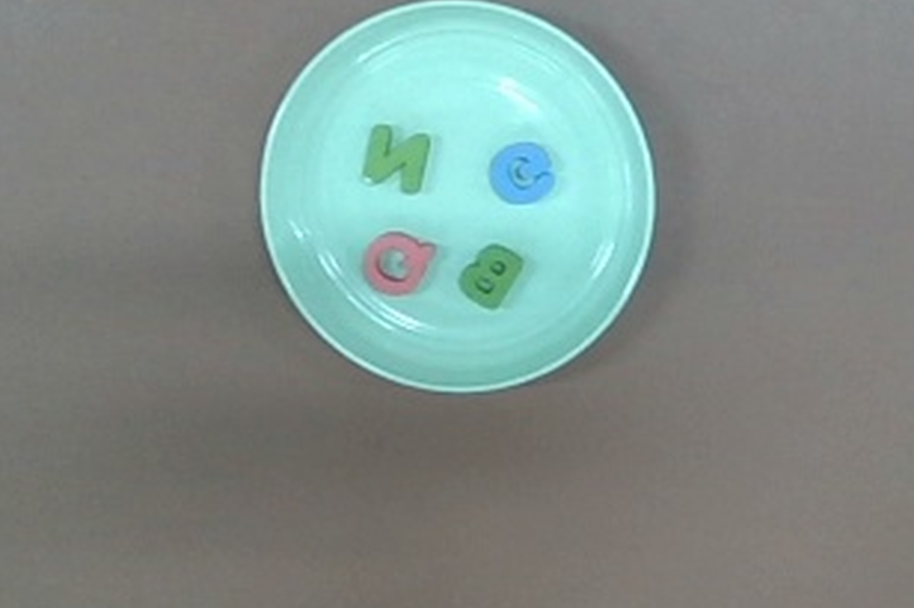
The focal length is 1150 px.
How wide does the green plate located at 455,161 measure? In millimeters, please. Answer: 198 millimeters
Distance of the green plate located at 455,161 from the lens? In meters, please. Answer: 0.596 meters
